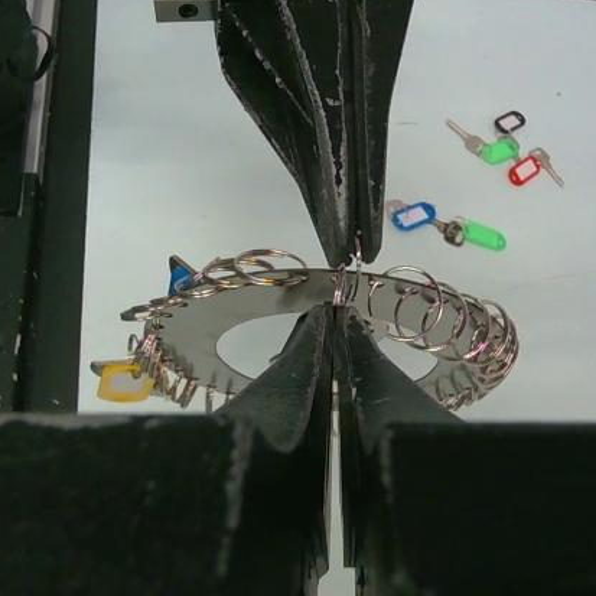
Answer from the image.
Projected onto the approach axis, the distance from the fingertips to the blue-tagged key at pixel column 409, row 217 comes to 29 cm.
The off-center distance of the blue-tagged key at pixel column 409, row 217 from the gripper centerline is 7 cm right.
